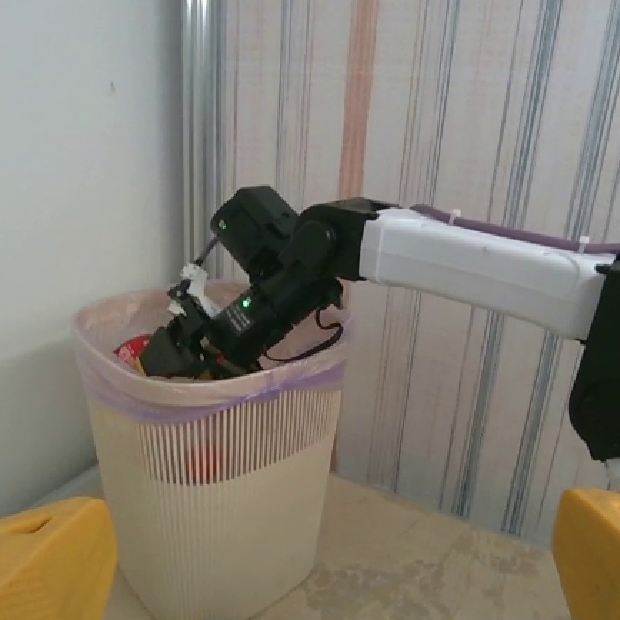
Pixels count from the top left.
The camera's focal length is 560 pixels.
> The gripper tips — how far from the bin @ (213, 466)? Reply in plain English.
The fingertips are 41.2 cm from the bin @ (213, 466).
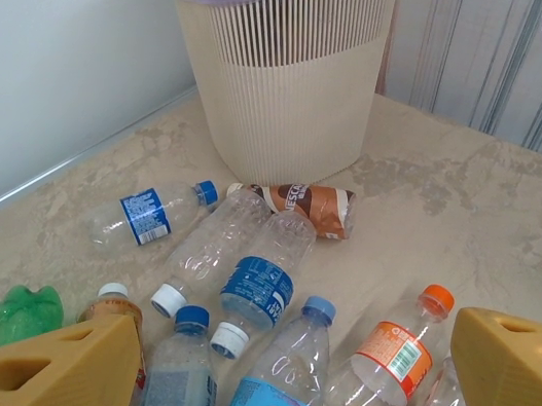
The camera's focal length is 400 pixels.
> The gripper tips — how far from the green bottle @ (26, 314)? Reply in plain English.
The fingertips are 37.4 cm from the green bottle @ (26, 314).
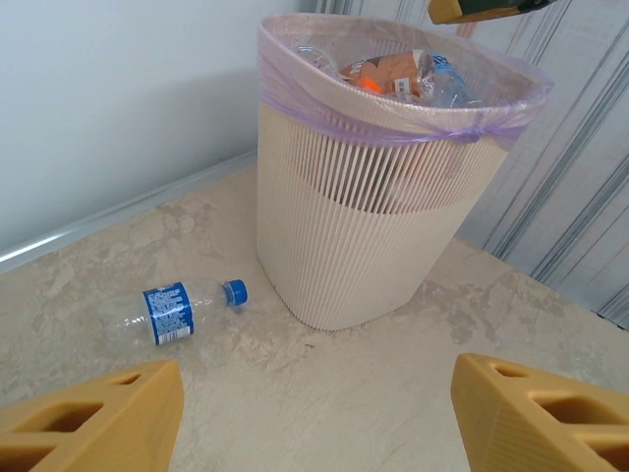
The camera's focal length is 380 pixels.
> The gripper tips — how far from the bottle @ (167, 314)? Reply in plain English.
The fingertips are 34.3 cm from the bottle @ (167, 314).
